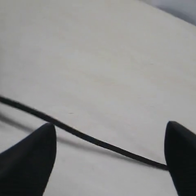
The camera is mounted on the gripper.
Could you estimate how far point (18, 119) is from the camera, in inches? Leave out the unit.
10.4
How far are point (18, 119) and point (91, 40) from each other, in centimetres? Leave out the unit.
18.5
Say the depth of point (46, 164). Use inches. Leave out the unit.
4.2
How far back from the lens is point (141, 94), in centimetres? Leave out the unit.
33.1
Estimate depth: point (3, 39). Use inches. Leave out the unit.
12.4
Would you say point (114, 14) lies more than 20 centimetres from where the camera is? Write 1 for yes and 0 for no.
1
